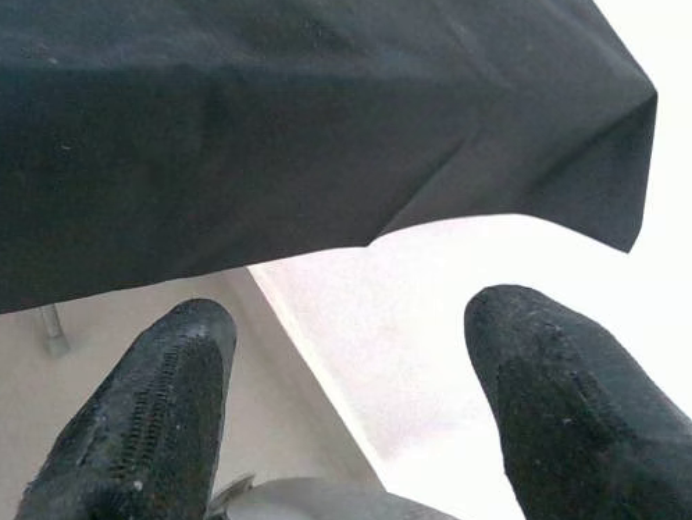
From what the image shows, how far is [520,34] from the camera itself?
0.976 feet

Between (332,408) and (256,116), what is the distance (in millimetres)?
756

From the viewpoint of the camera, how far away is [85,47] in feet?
0.48

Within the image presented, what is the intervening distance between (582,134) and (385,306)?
18.17 inches

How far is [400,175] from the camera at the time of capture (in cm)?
27.7

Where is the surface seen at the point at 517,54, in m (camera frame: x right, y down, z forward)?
(0.086, -0.103, 0.288)

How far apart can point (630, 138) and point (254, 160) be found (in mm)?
263

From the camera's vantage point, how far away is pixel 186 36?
16.8cm

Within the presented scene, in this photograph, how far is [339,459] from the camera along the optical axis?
90.6 centimetres

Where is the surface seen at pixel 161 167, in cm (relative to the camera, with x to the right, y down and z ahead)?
(-6.1, -3.1, 18.5)

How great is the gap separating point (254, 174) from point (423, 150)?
9.0cm

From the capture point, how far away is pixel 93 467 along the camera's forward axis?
0.194 feet

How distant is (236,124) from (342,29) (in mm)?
59

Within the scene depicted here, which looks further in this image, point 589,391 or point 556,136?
point 556,136

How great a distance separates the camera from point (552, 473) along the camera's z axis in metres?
0.07

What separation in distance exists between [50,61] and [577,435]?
0.467 ft

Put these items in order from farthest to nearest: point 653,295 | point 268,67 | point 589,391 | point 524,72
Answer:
point 653,295
point 524,72
point 268,67
point 589,391

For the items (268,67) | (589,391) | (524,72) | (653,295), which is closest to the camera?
(589,391)

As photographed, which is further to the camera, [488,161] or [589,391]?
[488,161]

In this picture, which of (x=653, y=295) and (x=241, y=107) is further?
(x=653, y=295)

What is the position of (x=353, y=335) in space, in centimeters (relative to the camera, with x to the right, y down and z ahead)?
(1.0, 11.1, 83.5)

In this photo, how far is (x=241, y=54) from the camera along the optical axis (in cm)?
18.0

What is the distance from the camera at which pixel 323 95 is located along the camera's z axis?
0.676 feet
